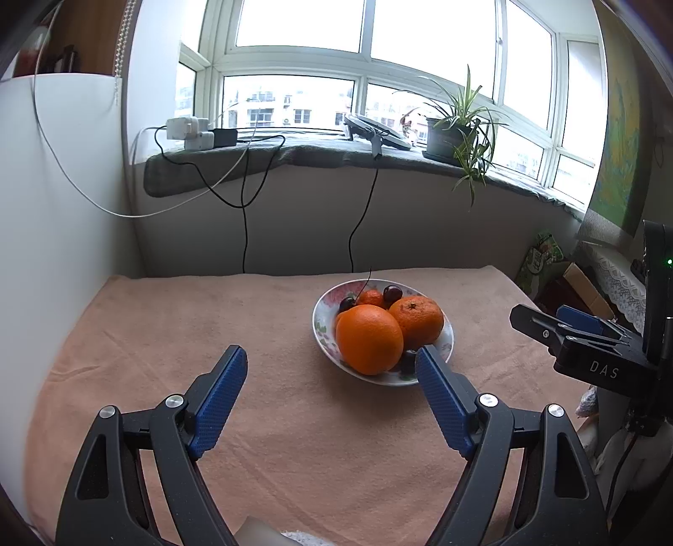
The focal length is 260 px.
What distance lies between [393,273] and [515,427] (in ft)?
1.346

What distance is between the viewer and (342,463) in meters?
0.187

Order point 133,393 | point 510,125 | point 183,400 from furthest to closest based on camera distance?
point 510,125
point 133,393
point 183,400

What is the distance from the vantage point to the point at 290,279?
1.377 feet

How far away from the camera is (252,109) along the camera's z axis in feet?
3.297

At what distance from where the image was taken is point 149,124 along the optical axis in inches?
16.51

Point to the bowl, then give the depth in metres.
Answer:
(322,332), 0.293 metres

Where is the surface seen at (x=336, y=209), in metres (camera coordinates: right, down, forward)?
(0.010, -0.144, 0.521)

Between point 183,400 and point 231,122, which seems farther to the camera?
point 231,122

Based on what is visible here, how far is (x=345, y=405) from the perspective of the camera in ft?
0.793

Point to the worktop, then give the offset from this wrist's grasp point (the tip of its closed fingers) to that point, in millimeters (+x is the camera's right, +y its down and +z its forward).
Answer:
[168, 336], offset (-213, 40, 154)

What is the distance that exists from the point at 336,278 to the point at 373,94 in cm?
112.3

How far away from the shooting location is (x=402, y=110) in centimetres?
109.9

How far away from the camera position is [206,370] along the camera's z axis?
10.07 inches

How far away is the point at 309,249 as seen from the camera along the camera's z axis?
1.825 feet

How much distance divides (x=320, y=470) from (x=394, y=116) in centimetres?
141.2

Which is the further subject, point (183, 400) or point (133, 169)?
point (133, 169)

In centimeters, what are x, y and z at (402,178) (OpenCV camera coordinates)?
(15.4, -21.9, 51.5)

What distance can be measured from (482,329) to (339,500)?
1.040 feet
